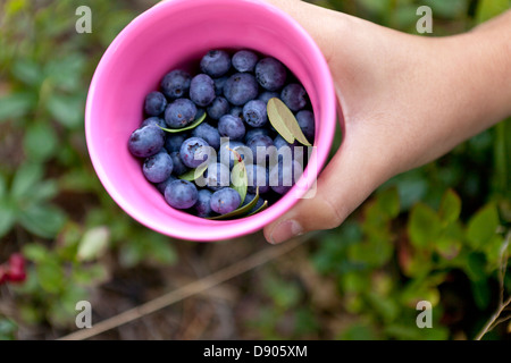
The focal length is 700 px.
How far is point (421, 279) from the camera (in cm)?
31.3
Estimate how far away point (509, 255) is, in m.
0.292
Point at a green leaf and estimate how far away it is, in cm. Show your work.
Location: (239, 176)
Opposite edges: (234, 150), (242, 203)
Apparent size = √((242 − 234)² + (203 − 150)²) = 54 px
Physical size ≈ 1.9 cm
Distance from the camera = focal length × physical size ÷ apparent size = 700 × 1.9 ÷ 54 = 24.6 cm
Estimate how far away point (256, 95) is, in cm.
25.5
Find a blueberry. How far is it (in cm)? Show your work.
Location: (147, 141)
Opposite edges: (130, 151), (162, 132)
Apparent size = √((162 − 130)² + (151 − 132)²) = 37 px
Physical size ≈ 1.3 cm
Distance from the camera = focal length × physical size ÷ apparent size = 700 × 1.3 ÷ 37 = 24.6 cm
